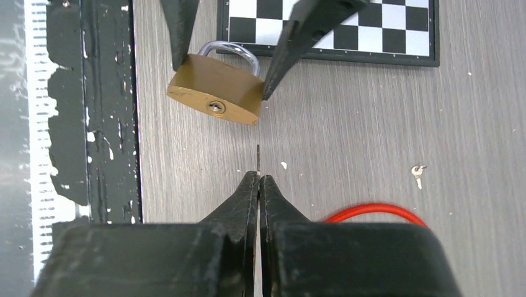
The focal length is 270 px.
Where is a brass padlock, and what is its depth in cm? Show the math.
Pixel: (213, 86)
Edges: (181, 65), (262, 92)
Apparent size = sqrt((262 - 181)^2 + (92 - 65)^2) = 85 px
Physical size: about 6.4 cm
Depth = focal length * physical size / apparent size = 270 * 6.4 / 85 = 20.3 cm
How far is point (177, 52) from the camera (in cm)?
19.0
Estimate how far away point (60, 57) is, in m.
0.342
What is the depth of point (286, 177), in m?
0.370
